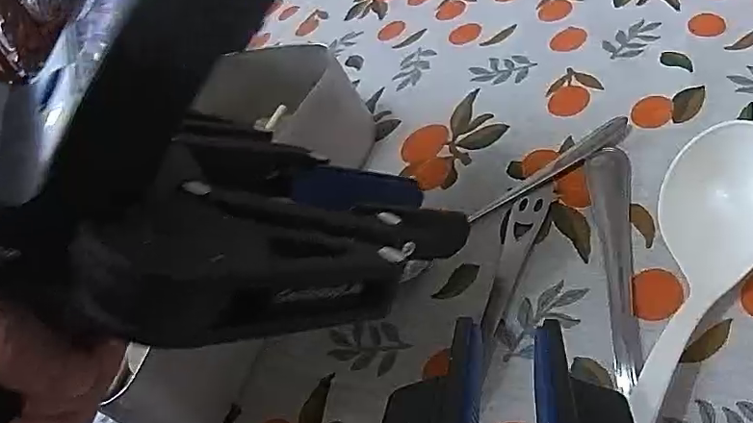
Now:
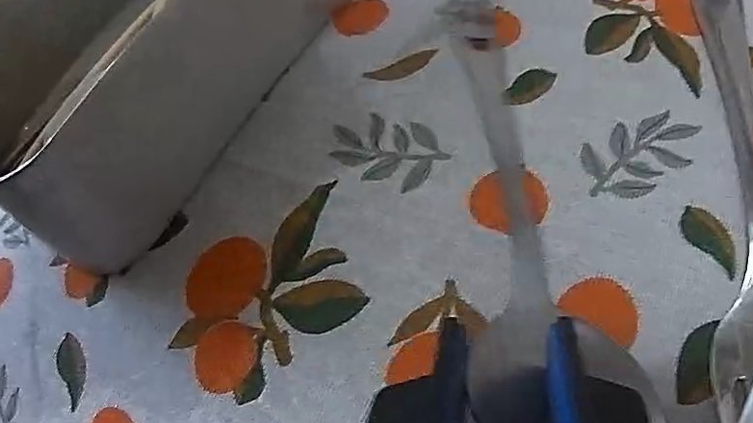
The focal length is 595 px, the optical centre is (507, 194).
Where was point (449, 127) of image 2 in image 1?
[406, 323]
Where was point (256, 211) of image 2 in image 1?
[285, 399]
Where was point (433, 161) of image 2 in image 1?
[397, 350]
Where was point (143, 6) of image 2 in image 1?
hidden
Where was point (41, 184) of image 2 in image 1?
[134, 402]
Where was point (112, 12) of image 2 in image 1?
hidden
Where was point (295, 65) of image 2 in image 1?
hidden
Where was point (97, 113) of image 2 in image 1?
[162, 354]
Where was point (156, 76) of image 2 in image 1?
hidden
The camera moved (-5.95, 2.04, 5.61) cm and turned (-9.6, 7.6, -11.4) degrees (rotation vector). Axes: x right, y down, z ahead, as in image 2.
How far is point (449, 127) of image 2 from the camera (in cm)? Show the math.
In image 1: (406, 323)
Lens distortion: small
Corrected for the turn = (406, 323) rotated by (9.6, -7.6, 11.4) degrees = (311, 194)
Shift in x = 311 - 449 = -138 px
Pixels from centre = 311 - 507 = -196 px
Depth = (focal length * move right - pixels from centre * move ahead) / shift = (595 * (-5.95) - (-196) * 5.61) / (-138) = (-3540.25 - (-1099.56)) / (-138) = -2440.69 / (-138) = 17.7 cm
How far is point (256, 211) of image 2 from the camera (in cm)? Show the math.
In image 1: (285, 399)
Lens distortion: too large to triangulate
Depth by eye: about 16.2 cm
